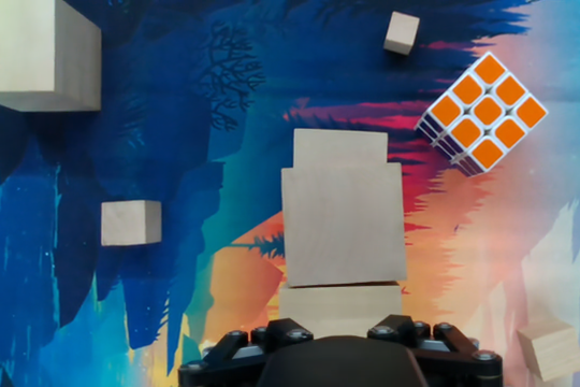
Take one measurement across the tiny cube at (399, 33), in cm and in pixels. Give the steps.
Real size ≈ 2.0 cm
Edge pixels: (388, 30), (415, 37)
Size in the image = √((415 - 388)² + (37 - 30)²) = 28 px
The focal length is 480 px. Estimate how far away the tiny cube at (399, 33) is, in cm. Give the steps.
Distance from the camera = focal length × real size / size in the image = 480 × 2.0 / 28 = 34.3 cm
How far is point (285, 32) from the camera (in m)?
0.360
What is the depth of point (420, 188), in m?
0.359
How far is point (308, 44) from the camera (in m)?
0.360
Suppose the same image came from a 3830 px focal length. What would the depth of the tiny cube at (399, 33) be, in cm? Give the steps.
Distance from the camera = focal length × real size / size in the image = 3830 × 2.0 / 28 = 273.6 cm
